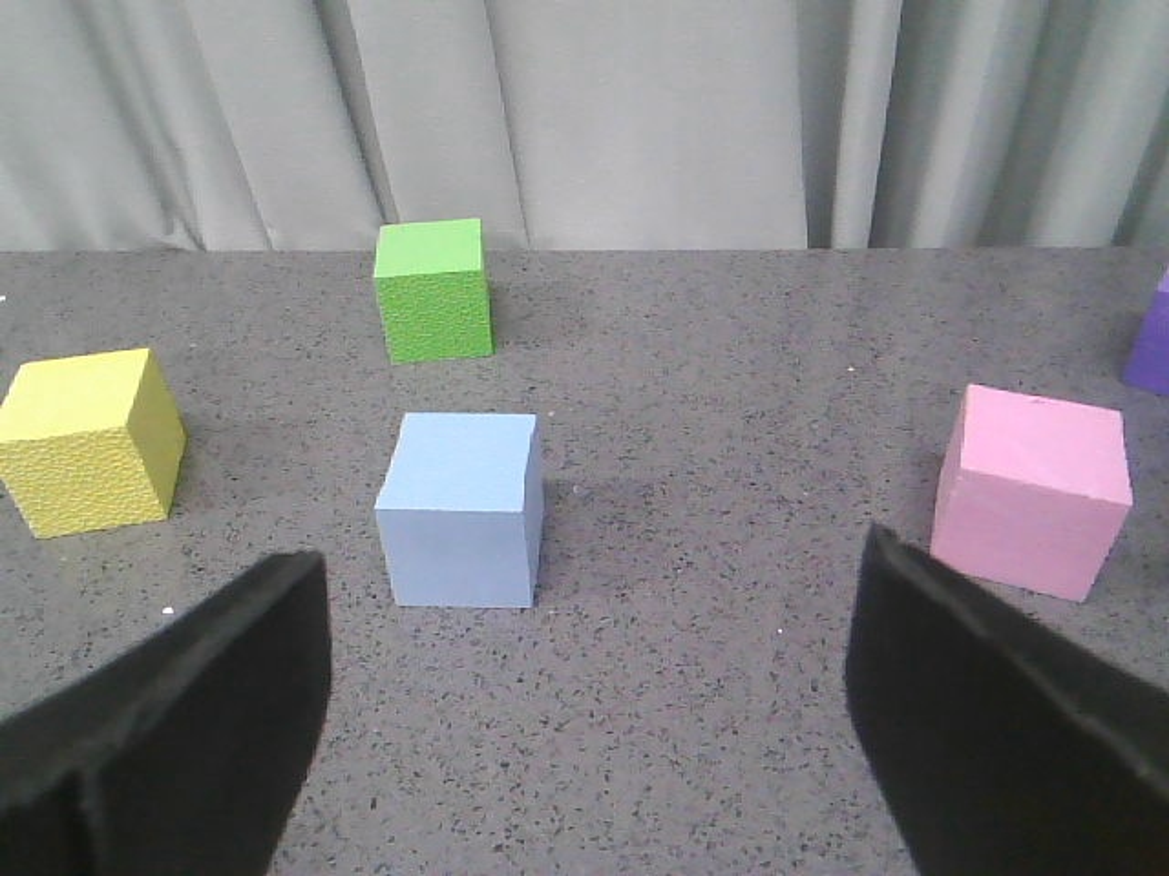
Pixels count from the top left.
<question>Given the green cube at (428, 265) and the pink cube at (1032, 491), return the one farther from the camera.</question>
<answer>The green cube.</answer>
<question>Can the hand, opened 5 cm, get around the green cube at (428, 265)? Write 1 for yes and 0 for no.</question>
<answer>0</answer>
<question>Between the blue block at (461, 500) and the yellow cube at (92, 427), how far is it?</question>
<answer>17.7 cm.</answer>
